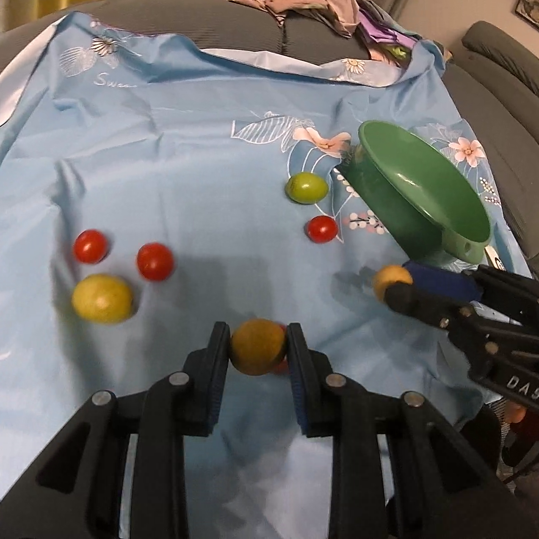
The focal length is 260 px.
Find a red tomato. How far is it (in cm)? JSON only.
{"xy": [321, 229], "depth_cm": 22.7}
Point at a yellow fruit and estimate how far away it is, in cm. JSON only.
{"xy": [102, 298], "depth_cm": 13.9}
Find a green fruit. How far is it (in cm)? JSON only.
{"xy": [306, 188], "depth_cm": 24.6}
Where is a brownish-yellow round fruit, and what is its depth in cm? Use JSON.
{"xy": [258, 346], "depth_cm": 10.4}
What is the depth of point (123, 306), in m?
0.148
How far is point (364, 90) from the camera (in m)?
0.483
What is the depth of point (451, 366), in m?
0.186
